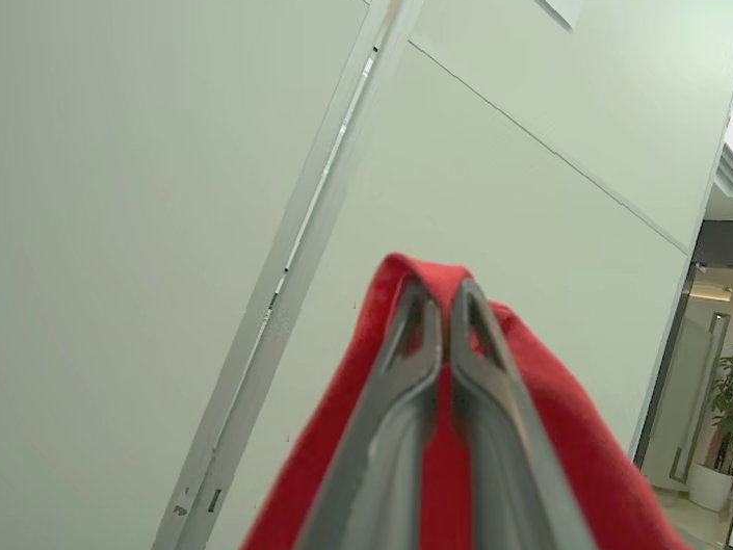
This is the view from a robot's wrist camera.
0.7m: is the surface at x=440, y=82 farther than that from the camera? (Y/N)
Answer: Y.
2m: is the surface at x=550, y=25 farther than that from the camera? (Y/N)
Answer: N.
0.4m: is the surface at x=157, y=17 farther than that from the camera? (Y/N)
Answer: Y.
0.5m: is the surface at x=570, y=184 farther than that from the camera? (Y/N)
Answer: Y.
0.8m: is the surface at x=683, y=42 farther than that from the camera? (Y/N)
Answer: Y.
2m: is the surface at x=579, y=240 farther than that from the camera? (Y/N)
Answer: N.
